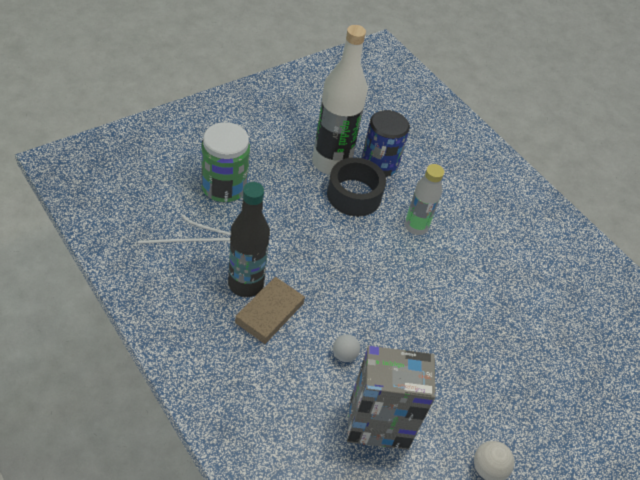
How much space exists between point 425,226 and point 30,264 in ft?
4.660

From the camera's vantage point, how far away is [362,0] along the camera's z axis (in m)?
3.371

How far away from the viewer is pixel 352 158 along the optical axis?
142.8 cm

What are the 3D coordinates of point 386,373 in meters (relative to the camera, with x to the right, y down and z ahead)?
(0.087, 0.175, 1.021)

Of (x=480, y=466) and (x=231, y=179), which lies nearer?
(x=480, y=466)

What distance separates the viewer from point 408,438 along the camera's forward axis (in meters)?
1.108

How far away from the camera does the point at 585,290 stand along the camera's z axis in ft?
4.475

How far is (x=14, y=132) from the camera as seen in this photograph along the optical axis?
8.689 feet

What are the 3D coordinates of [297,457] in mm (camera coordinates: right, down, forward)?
(-32, 311, 1111)

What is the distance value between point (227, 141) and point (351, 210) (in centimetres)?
25.5

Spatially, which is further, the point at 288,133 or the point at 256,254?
the point at 288,133

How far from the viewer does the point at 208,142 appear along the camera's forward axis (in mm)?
1301

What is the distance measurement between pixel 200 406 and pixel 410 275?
42.7cm

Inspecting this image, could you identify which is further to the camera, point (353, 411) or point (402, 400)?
point (353, 411)

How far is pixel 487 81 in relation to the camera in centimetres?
313.0

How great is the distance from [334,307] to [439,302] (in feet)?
0.592

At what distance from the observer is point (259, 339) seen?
121.9cm

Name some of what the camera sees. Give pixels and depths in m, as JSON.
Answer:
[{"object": "bottle", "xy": [249, 244], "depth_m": 1.160}]
